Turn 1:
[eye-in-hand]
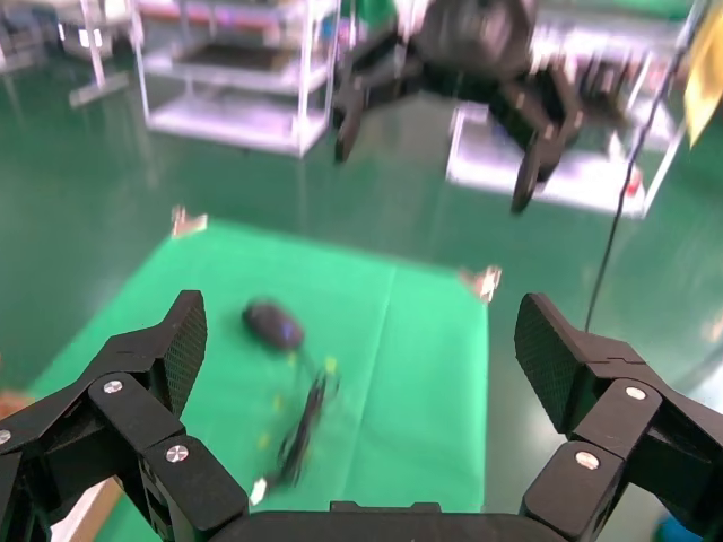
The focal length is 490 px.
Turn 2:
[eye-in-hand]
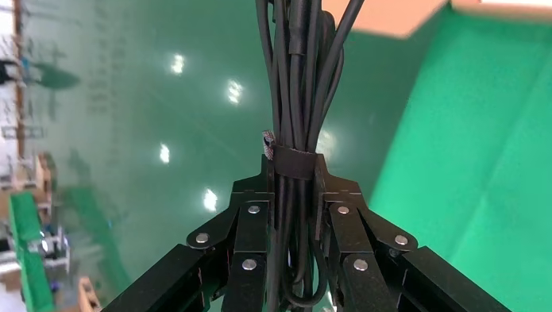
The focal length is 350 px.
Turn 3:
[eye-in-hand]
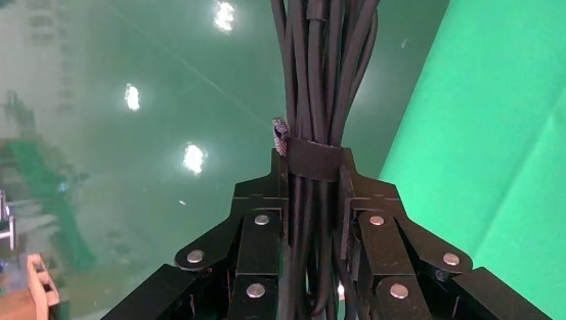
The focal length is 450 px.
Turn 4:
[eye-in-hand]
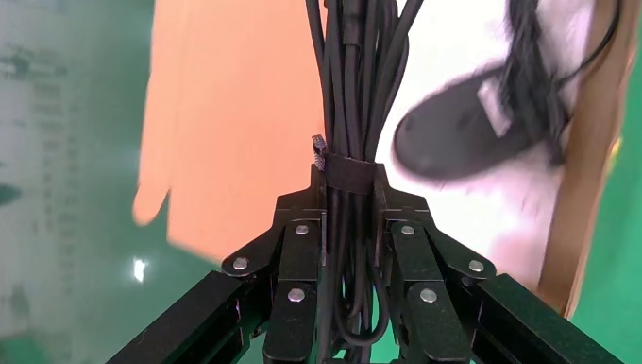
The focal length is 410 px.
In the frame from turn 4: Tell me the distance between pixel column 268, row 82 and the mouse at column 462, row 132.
Close to 6.3 in.
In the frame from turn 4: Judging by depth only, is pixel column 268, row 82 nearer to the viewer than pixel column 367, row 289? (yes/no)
No.
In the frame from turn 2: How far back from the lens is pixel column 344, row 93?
Depth: 18.5 in.
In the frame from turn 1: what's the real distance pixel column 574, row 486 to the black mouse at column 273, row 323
Roughly 22.9 in.
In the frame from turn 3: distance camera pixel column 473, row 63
About 14.8 in.
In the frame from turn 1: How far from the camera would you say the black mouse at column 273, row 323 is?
Roughly 25.3 in.
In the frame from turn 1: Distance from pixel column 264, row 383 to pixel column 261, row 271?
~8.2 in
